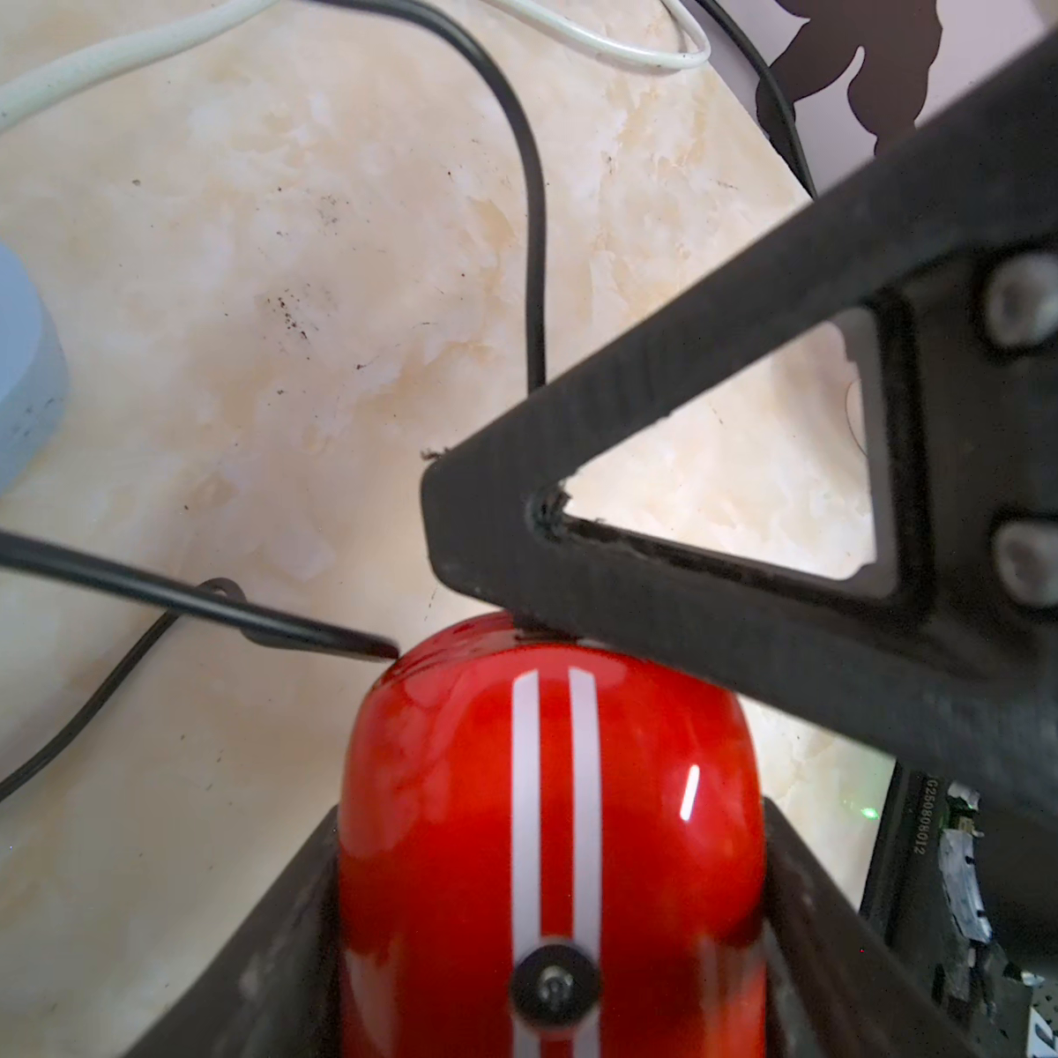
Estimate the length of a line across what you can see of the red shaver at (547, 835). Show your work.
Physical span ≈ 5.1 cm
Edge pixels: (341, 835), (763, 835)
Apparent span = 763 − 341 = 422 px
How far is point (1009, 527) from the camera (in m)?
0.053
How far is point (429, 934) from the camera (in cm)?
6.3
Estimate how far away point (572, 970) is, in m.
0.062
